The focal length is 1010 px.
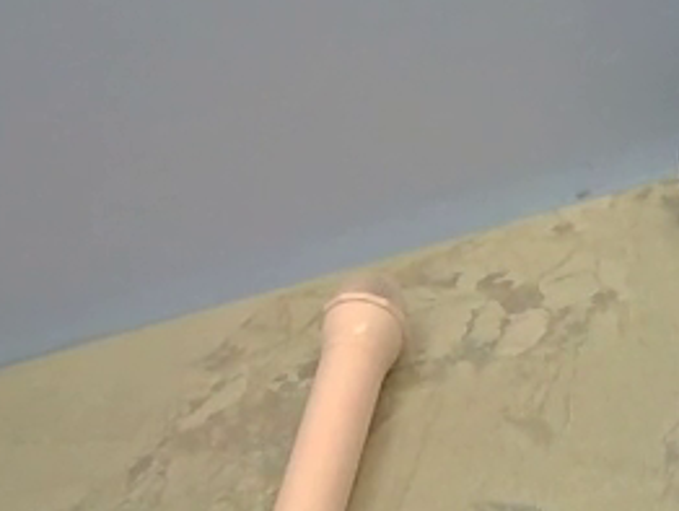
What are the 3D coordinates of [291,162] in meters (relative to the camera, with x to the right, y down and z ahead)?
(-0.032, -0.059, 0.671)

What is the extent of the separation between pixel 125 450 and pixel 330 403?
0.138 m

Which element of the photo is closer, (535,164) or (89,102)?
(89,102)

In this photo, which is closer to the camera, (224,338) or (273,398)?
(273,398)

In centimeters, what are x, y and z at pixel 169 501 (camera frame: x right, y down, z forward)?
(-9.0, 13.0, 51.9)

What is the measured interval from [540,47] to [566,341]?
201mm

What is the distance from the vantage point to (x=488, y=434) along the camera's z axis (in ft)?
1.649

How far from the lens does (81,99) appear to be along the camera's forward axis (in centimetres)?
63.7

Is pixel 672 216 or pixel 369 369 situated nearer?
pixel 369 369

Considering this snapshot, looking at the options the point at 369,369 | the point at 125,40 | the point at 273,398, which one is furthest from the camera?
the point at 125,40

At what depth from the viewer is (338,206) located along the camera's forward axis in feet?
2.255

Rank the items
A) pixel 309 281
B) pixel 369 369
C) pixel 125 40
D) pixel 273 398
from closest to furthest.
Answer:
pixel 369 369, pixel 273 398, pixel 125 40, pixel 309 281

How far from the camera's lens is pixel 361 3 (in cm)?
62.8

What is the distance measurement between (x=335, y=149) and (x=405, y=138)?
1.79 inches

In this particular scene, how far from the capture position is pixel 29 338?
27.91 inches

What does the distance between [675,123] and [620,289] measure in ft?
0.530

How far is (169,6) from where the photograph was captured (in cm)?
61.6

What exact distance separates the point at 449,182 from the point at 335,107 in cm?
9.3

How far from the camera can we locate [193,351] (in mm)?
635

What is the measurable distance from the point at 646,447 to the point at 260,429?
0.202m

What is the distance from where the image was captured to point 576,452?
1.572 ft

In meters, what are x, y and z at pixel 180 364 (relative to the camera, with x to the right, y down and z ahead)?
(-0.100, 0.068, 0.624)

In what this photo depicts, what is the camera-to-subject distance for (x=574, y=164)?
2.263 ft
